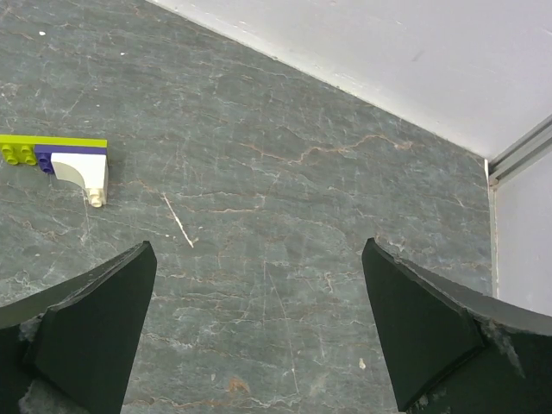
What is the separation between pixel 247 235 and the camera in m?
0.39

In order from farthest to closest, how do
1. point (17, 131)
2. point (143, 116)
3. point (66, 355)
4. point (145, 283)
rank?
point (143, 116) > point (17, 131) > point (145, 283) > point (66, 355)

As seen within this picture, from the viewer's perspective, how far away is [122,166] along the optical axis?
39.1 centimetres

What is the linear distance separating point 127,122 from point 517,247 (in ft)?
1.68

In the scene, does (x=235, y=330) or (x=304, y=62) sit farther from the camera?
(x=304, y=62)

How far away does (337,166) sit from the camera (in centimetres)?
48.3

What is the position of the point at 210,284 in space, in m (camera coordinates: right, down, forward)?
(-0.063, 0.074, 0.356)

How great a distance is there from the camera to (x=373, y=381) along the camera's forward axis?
13.99 inches

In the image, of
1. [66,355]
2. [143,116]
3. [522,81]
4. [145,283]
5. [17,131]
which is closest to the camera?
[66,355]

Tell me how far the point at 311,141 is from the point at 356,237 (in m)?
0.14

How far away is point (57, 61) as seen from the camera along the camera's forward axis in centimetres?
43.6

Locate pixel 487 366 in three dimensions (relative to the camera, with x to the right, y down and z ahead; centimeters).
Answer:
(3.9, 3.0, 7.0)

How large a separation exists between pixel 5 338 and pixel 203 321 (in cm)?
28.7

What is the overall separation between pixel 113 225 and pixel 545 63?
553 mm

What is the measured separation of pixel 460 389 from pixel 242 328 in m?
0.28

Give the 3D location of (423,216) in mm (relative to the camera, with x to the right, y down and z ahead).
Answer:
(188, 12, 484)

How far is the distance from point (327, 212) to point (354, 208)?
0.04 metres

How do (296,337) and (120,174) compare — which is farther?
(120,174)

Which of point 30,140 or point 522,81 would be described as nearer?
point 30,140

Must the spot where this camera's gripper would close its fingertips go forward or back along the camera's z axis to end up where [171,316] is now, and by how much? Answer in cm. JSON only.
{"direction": "forward", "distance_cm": 18.0}

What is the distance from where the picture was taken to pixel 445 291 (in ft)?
0.31

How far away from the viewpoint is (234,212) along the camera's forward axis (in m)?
0.40

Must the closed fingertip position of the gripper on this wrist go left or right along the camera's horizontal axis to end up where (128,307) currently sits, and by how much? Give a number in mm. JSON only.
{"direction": "left", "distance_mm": 40}

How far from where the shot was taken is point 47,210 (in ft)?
1.13

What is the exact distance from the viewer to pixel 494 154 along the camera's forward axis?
59.6cm

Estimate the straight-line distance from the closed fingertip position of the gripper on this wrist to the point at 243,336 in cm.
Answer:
21.7

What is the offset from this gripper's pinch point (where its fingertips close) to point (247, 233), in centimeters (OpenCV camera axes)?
(-2.3, 1.1, 24.7)
